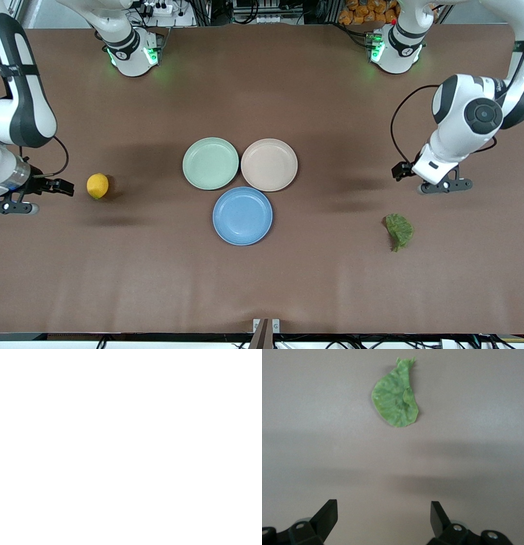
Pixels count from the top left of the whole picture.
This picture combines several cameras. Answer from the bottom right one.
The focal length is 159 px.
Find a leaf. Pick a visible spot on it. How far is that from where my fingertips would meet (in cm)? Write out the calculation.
Where the fingertips would meet: pixel (384, 508), depth ≈ 16.4 cm
Leaf: pixel (395, 401), depth ≈ 29.7 cm
Ahead = object depth − fingertip depth = 29.7 − 16.4 = 13.3 cm
Right of the fingertips ≈ 1.3 cm
Down from the fingertips ≈ -15.1 cm
Straight-line distance = √(ahead² + right² + down²) = √(13.3² + 1.3² + (-15.1)²) = 20.2 cm
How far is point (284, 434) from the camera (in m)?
0.327
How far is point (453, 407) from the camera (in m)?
0.302
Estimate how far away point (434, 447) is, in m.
0.314
